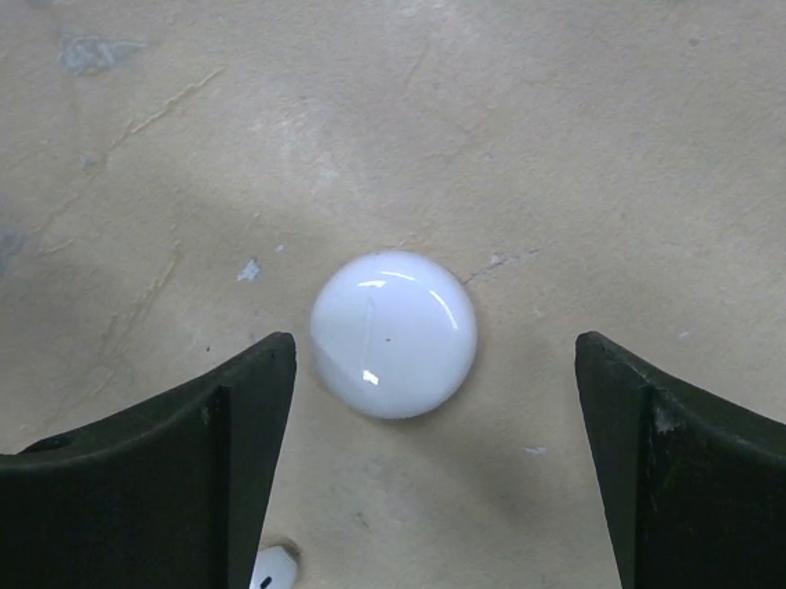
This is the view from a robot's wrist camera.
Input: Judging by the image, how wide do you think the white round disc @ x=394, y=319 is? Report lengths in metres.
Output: 0.049 m or so.
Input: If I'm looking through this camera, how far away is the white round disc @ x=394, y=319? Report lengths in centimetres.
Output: The depth is 15.7 cm.
